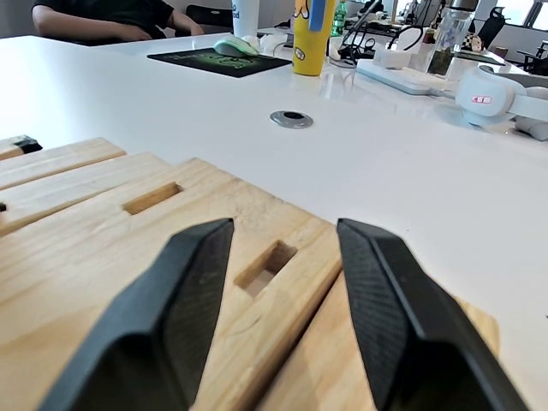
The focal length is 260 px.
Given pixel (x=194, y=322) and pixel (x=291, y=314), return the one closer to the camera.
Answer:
Pixel (x=194, y=322)
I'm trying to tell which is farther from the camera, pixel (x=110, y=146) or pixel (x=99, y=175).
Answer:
Pixel (x=110, y=146)
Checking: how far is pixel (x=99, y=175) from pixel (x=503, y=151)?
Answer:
Approx. 439 millimeters
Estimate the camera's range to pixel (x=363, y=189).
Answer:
Approx. 231 millimeters
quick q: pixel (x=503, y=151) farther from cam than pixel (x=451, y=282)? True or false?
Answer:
True
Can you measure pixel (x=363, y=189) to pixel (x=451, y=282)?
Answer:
Approx. 101 millimeters
